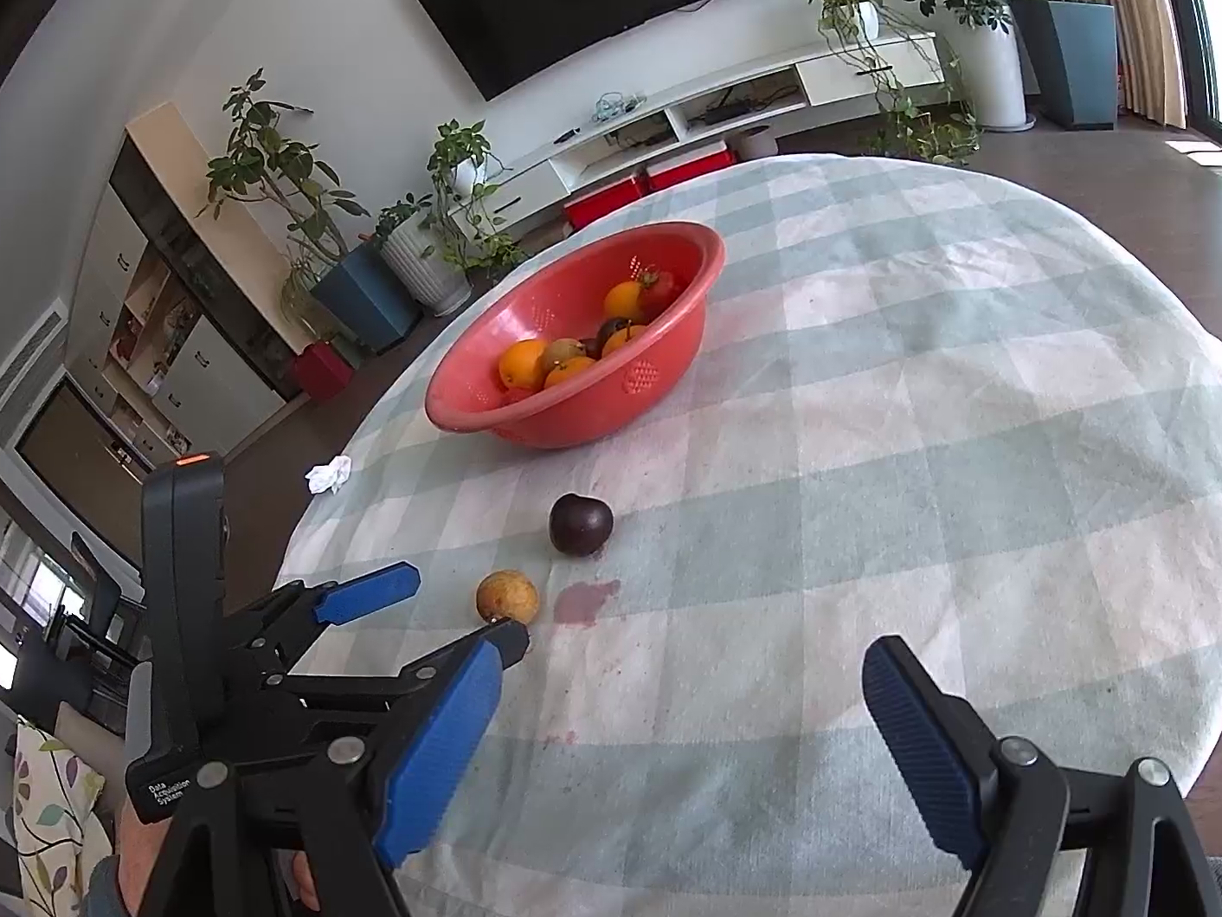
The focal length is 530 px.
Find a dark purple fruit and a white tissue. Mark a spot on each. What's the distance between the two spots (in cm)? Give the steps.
Dark purple fruit: pixel (579, 521), depth: about 23.1 cm
White tissue: pixel (324, 479), depth: about 40.9 cm
Offset in the image plane: about 28.4 cm
Depth offset = 40.9 - 23.1 = 17.8 cm
Total distance = sqrt(offset in the image plane^2 + depth offset^2) = sqrt(28.4^2 + 17.8^2) = 33.5 cm
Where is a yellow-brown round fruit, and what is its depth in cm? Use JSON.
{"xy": [506, 592], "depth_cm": 21.8}
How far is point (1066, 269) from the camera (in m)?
0.224
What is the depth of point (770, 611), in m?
0.188
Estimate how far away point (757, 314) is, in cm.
30.5
